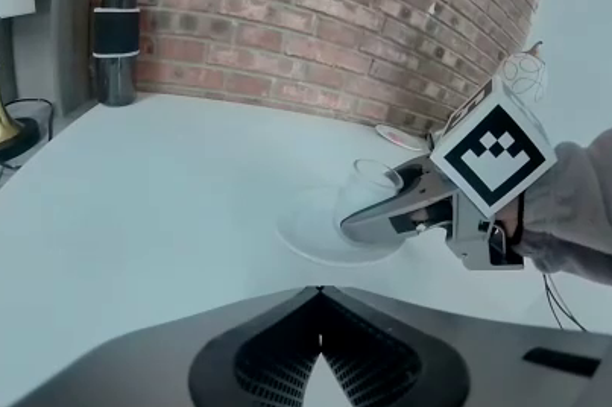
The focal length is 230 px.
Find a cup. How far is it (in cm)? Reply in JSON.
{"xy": [372, 182], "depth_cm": 21.4}
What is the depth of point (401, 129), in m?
0.752
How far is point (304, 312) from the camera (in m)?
0.086
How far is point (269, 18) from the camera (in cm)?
45.5
